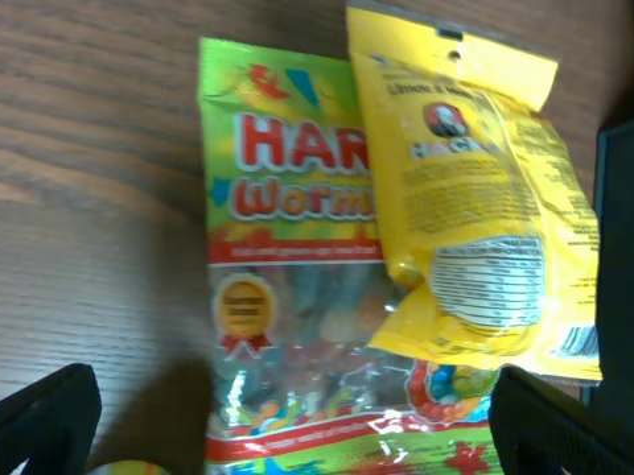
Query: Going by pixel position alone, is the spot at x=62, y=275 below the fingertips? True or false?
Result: False.
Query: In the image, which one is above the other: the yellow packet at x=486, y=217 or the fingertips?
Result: The yellow packet at x=486, y=217 appears above the fingertips in the image.
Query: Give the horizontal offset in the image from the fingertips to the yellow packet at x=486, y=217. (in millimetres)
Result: My estimate is 67 mm right.
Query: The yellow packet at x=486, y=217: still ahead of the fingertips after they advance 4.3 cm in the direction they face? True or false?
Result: True
